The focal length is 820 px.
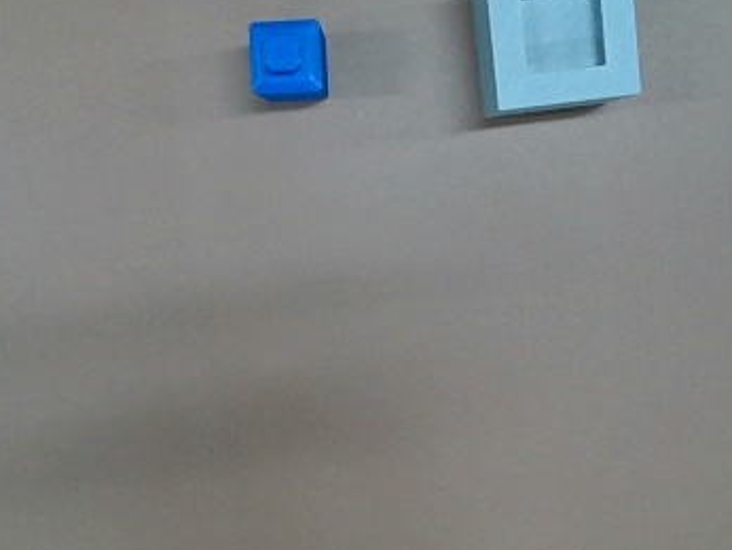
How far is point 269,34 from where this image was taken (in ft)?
1.727

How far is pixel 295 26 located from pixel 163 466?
13.66 inches

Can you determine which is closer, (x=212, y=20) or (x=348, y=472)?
(x=212, y=20)

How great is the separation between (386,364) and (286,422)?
89 millimetres

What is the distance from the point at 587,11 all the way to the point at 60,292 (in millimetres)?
428

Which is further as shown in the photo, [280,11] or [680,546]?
[680,546]

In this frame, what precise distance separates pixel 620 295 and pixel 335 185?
0.228 m

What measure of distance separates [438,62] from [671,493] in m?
0.373

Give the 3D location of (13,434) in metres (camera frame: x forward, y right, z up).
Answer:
(0.634, -0.276, -0.125)

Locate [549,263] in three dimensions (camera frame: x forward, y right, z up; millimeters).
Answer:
(609, 136, 9)

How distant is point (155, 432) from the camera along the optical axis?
0.631 m

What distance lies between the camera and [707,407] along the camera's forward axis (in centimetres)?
61.9

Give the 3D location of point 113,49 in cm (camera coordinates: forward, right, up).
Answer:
(59.6, -18.6, 16.6)

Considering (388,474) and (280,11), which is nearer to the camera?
(280,11)

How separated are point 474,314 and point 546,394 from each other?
0.273ft

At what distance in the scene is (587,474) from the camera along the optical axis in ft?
2.060

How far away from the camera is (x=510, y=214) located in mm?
605

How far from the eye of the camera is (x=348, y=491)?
63.4cm

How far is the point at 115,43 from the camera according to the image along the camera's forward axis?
0.596 m

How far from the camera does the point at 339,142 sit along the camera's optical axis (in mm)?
602

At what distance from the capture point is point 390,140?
60.1 cm
